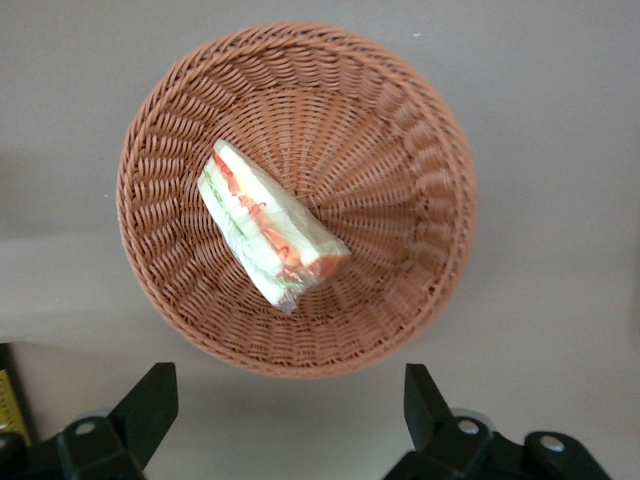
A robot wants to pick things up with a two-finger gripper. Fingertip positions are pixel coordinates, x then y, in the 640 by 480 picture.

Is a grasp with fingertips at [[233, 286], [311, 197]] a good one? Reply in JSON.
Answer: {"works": true}

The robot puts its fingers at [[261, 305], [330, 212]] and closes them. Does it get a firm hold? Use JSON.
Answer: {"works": true}

